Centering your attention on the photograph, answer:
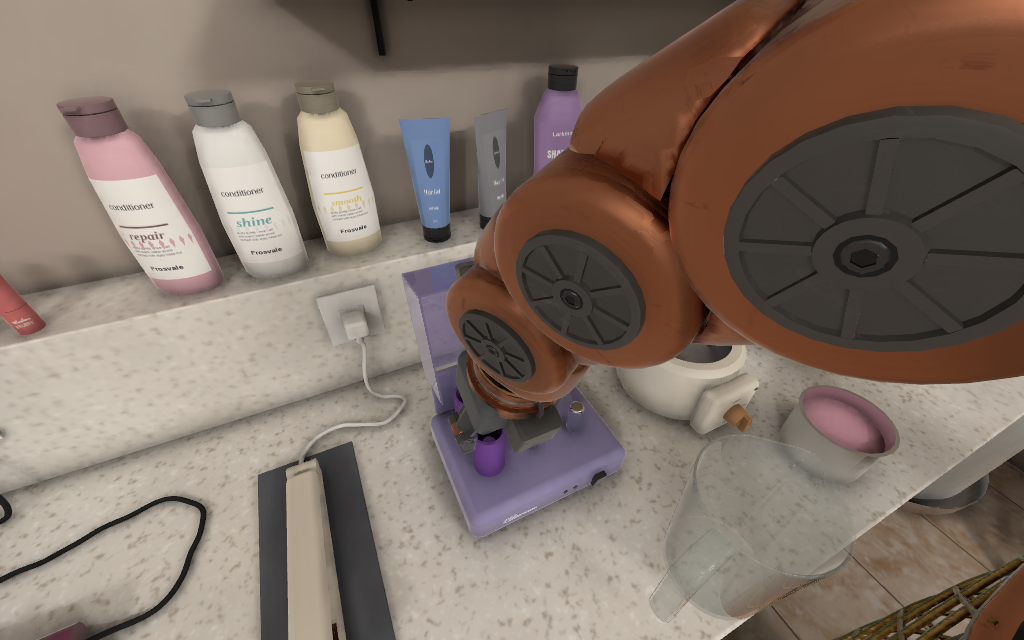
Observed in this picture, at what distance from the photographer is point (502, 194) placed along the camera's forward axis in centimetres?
55.4

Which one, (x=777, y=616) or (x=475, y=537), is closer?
(x=475, y=537)

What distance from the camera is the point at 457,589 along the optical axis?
1.346ft

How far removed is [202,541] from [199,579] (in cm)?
4.0

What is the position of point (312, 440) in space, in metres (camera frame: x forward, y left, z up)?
(0.526, 0.255, -0.154)

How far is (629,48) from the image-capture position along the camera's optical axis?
0.60 metres

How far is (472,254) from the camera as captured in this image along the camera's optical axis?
56.6cm

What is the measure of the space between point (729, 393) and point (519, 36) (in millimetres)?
520

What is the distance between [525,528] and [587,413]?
0.15 meters

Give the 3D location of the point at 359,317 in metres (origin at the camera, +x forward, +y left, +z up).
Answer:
(0.513, 0.190, 0.003)

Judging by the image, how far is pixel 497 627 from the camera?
15.24 inches

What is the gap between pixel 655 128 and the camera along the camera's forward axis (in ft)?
0.31

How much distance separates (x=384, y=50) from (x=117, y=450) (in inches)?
22.66

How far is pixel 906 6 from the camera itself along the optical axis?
5.4 centimetres

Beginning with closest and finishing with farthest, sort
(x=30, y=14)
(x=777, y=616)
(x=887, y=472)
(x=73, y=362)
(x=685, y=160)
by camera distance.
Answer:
1. (x=685, y=160)
2. (x=30, y=14)
3. (x=73, y=362)
4. (x=887, y=472)
5. (x=777, y=616)

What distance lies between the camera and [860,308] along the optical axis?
77 millimetres

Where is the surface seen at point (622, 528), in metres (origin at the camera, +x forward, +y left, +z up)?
(0.458, -0.123, -0.232)

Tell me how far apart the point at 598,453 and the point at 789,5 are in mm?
453

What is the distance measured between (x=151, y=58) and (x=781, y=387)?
85.5 cm

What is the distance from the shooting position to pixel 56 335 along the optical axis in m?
0.41

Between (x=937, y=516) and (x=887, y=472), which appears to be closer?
(x=887, y=472)

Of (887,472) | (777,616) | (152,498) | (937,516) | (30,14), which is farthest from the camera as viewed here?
(937,516)

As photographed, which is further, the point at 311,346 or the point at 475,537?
the point at 311,346
